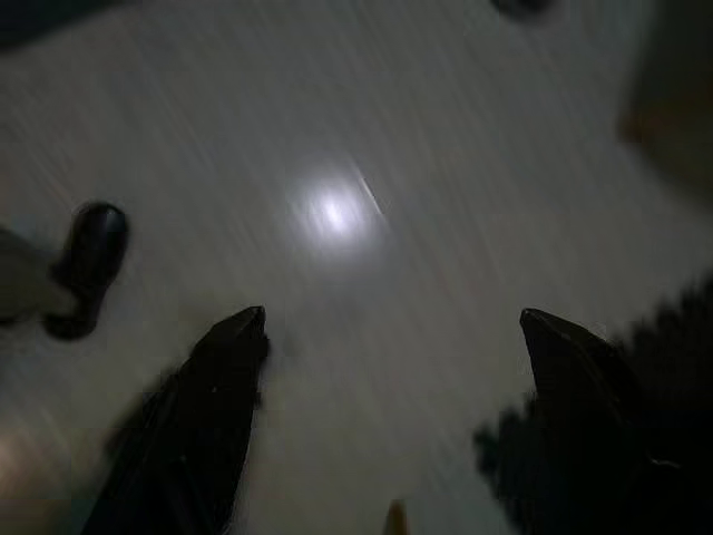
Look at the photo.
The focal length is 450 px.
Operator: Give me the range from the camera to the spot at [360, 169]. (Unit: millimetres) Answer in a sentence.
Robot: From where the picture was taken, the spot at [360, 169] is about 627 mm away.
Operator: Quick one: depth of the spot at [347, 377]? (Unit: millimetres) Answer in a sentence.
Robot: The camera sees the spot at [347, 377] at a depth of 635 mm.
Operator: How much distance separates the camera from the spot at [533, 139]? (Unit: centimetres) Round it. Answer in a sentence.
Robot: The spot at [533, 139] sits 66 cm from the camera.
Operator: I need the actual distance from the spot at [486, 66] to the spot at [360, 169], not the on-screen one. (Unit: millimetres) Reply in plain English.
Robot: Straight-line distance, the spot at [486, 66] to the spot at [360, 169]: 232 mm.
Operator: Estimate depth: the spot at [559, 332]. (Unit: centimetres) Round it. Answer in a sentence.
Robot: From the viewpoint of this photo, the spot at [559, 332] is 9 cm away.
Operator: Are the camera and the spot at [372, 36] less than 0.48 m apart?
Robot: No
